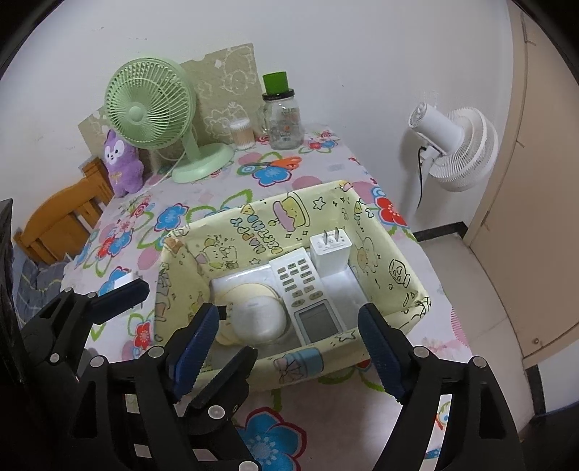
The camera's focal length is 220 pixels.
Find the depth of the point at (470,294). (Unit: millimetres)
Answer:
860 millimetres
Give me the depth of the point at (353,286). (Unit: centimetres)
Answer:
24 centimetres
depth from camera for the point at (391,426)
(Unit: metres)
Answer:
0.14 metres
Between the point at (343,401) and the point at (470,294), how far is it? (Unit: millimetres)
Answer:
1141 millimetres
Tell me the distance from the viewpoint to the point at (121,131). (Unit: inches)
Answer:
13 inches
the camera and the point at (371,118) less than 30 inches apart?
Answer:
yes
